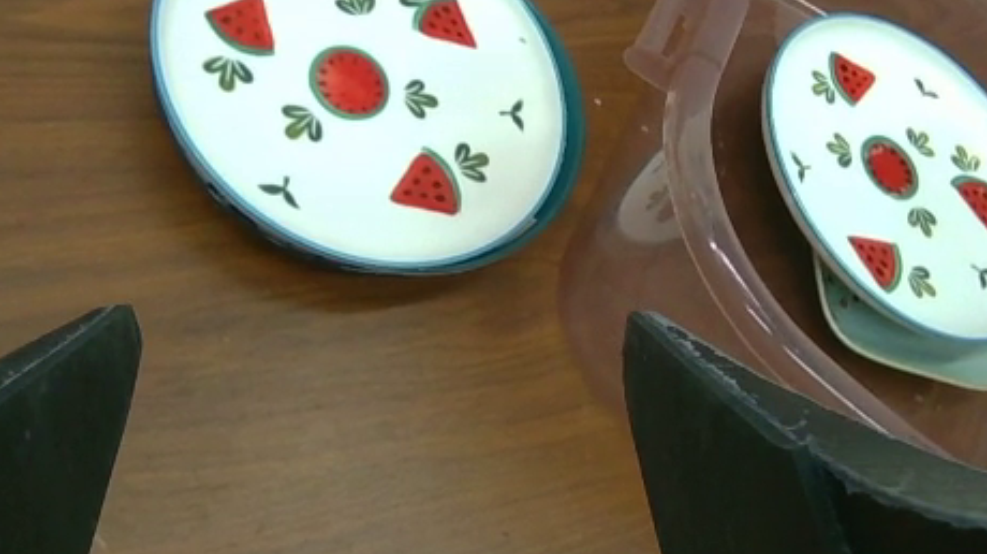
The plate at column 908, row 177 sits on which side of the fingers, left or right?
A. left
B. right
B

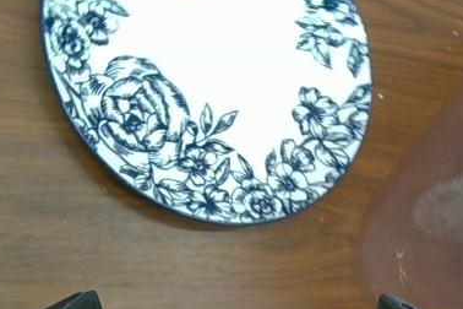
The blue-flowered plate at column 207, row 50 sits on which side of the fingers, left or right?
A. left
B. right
A

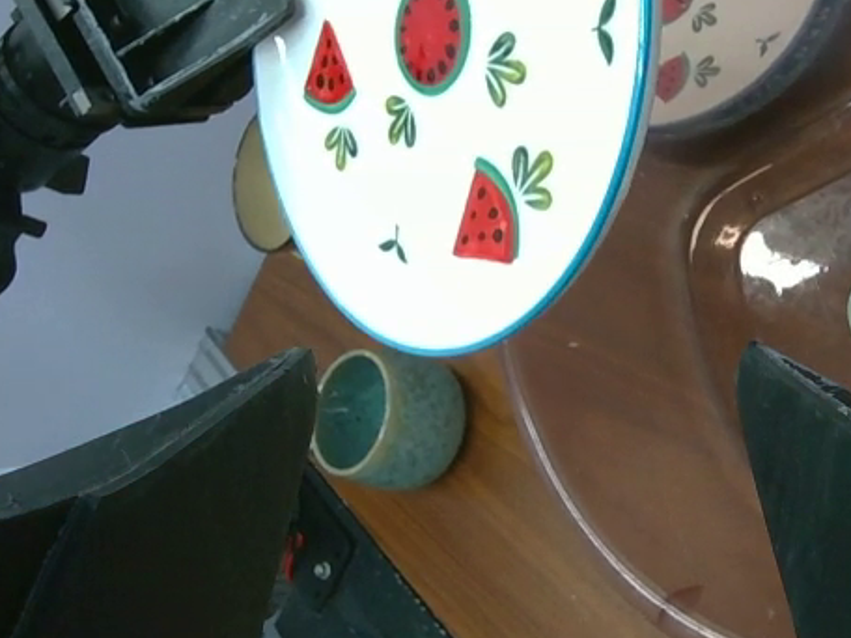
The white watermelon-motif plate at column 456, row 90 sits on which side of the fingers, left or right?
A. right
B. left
B

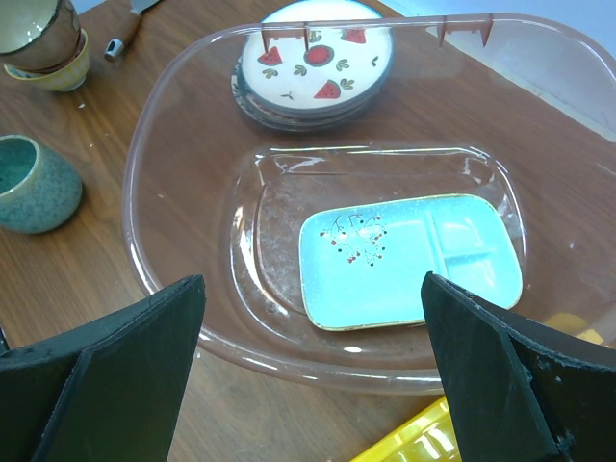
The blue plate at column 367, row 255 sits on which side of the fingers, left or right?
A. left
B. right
B

